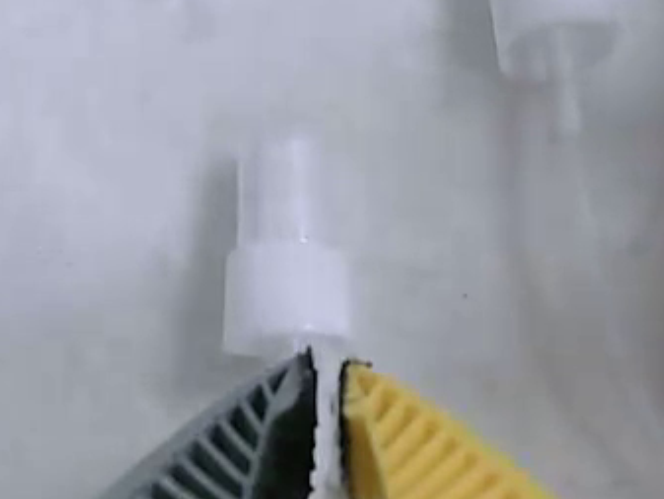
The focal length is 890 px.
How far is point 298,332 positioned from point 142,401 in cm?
3.3

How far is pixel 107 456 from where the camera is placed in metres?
0.16

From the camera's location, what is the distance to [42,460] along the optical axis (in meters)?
0.16

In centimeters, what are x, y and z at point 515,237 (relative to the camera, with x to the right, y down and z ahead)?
(3.6, -0.2, 17.3)

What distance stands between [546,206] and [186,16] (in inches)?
3.29

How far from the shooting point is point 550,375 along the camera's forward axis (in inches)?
6.53

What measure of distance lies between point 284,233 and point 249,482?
6.3 centimetres

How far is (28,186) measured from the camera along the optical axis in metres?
0.17

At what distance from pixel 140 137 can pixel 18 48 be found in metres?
0.03

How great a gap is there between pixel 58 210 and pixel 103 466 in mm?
49

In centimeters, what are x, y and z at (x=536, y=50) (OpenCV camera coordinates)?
(4.2, -4.1, 17.9)

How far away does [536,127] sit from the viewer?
0.18m

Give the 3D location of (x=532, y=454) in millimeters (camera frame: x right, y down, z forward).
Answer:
(37, 38, 162)

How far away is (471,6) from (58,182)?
9.2 cm

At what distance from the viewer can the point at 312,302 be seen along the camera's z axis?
15.3cm

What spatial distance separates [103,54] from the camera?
0.600ft

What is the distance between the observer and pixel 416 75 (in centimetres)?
18.3

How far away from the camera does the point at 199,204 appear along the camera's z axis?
17.4 cm
